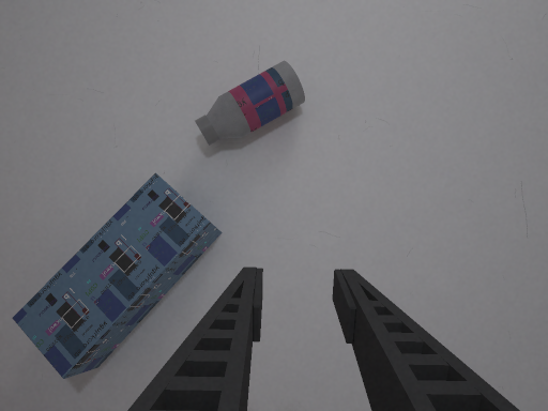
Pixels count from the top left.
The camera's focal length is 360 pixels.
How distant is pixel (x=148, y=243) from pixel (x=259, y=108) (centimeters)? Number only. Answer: 17.0
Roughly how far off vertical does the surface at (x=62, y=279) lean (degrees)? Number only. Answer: 90
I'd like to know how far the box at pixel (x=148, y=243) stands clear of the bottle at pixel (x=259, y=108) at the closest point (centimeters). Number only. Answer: 5.8
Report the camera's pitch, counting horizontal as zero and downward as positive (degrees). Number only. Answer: 75
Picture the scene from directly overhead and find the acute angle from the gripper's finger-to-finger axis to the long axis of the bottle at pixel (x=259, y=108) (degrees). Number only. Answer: 31
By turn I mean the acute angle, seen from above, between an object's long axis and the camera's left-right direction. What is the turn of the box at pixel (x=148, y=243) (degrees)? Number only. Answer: 48
